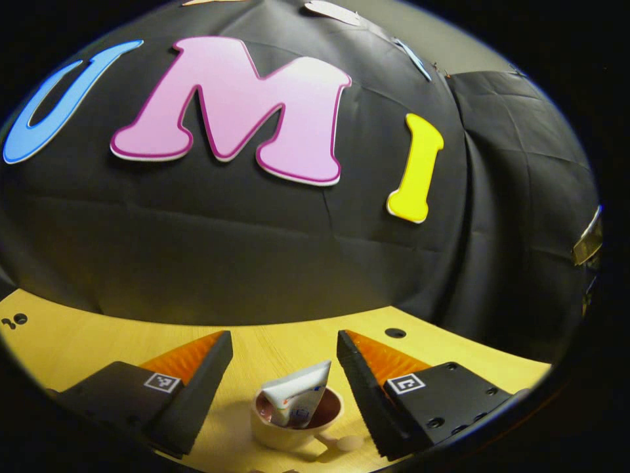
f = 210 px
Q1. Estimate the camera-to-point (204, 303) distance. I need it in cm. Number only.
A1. 29.6

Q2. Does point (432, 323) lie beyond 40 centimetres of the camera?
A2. Yes.

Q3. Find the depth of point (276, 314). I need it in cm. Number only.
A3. 36.4

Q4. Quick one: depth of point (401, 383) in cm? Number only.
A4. 6.4

